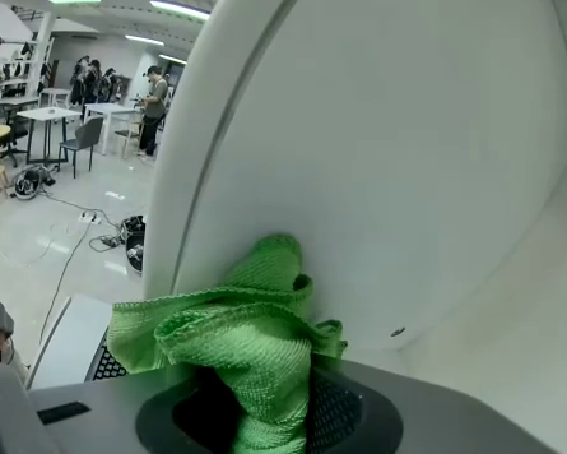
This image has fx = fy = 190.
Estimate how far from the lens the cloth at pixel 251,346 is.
5.8 cm
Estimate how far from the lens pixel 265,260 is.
8.8 cm
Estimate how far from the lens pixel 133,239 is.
137.4 cm
